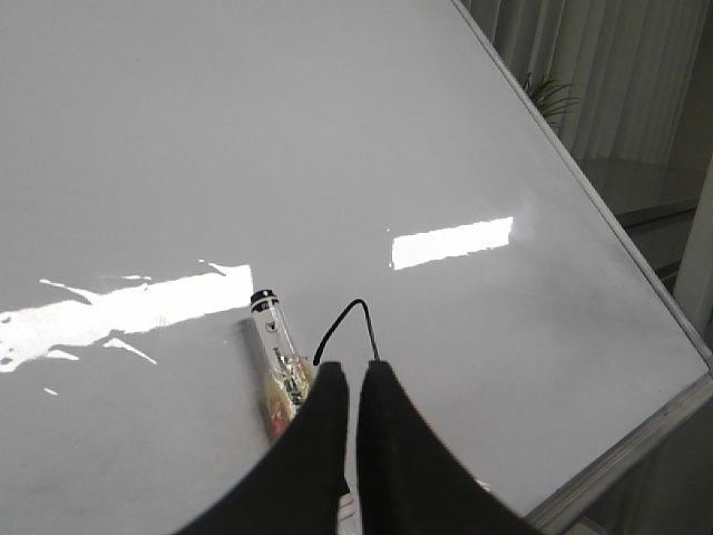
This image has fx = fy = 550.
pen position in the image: 273,341
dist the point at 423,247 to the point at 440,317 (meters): 0.053
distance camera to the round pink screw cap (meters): not in frame
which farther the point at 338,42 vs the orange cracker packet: orange cracker packet not found
